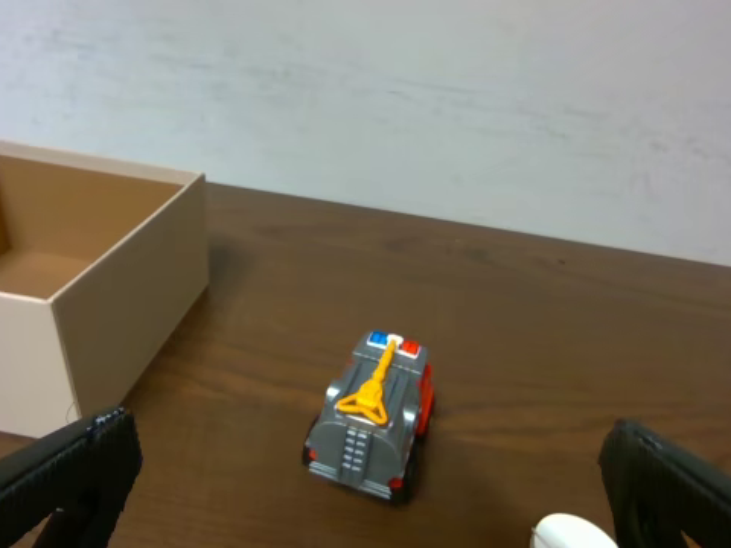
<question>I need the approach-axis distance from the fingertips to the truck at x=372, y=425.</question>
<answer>11.4 cm.</answer>
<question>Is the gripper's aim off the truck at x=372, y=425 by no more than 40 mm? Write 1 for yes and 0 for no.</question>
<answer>0</answer>
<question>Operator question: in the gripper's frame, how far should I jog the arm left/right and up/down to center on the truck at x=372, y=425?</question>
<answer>0.3 cm to the right, then 9.5 cm down.</answer>
